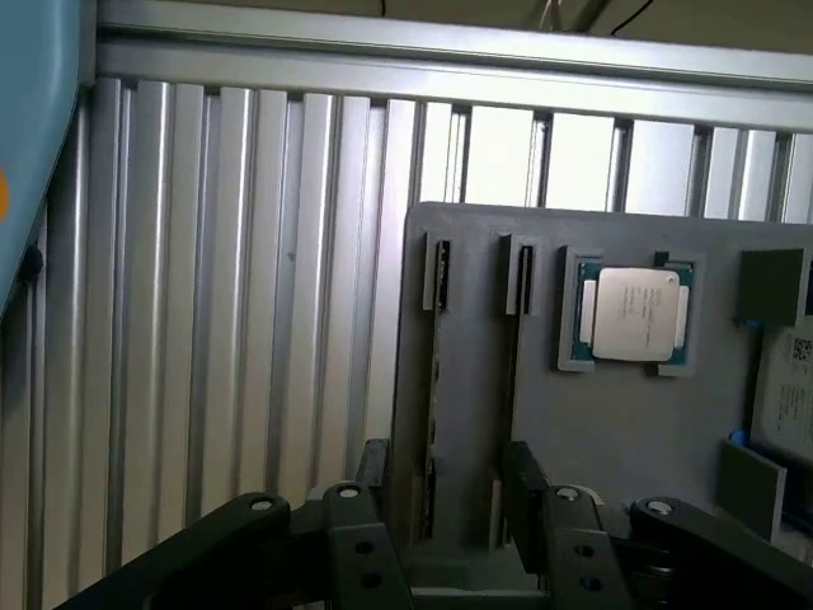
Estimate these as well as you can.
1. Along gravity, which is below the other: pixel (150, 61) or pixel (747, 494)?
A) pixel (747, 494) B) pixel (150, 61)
B
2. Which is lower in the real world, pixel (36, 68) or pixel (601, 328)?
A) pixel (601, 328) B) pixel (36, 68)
A
